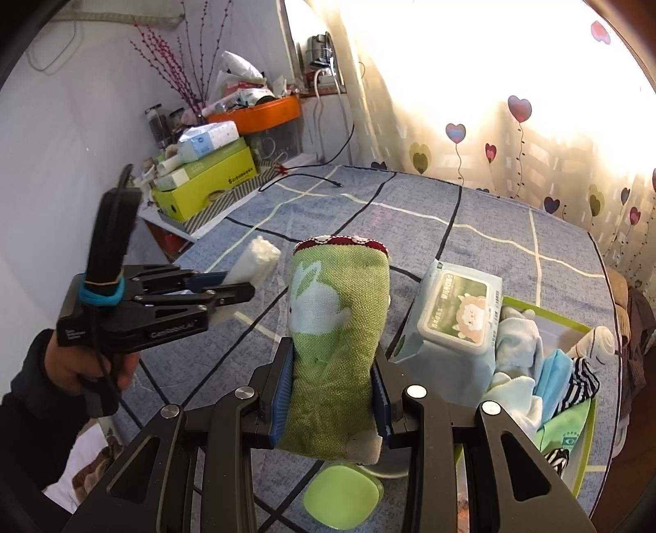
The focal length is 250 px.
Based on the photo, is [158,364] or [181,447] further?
[158,364]

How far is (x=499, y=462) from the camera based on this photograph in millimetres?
41

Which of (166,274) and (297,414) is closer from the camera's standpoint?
(297,414)

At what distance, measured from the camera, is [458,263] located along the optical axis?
32.6 cm

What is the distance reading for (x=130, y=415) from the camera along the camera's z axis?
223 mm

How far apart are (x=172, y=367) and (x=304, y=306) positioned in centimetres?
27.4

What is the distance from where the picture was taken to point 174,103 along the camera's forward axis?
78.0cm

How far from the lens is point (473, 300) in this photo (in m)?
0.204

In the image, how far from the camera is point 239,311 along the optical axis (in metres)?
0.327

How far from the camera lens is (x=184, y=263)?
43.0cm

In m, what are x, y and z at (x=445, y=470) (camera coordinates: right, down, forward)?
(0.029, 0.047, 0.044)

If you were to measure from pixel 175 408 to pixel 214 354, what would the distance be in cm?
24.5

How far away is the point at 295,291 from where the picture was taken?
12.6cm

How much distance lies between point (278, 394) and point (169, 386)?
0.275 m

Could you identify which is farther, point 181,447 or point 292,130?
point 292,130

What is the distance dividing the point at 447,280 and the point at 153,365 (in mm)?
388

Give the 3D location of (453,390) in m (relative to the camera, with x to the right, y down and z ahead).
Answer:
(0.101, 0.089, 0.171)

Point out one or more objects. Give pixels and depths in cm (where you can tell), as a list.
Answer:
- green bin (582, 414)
- green lid (342, 498)
- wipes pack (455, 316): 19.4 cm
- rolled green towel (336, 336): 10.4 cm
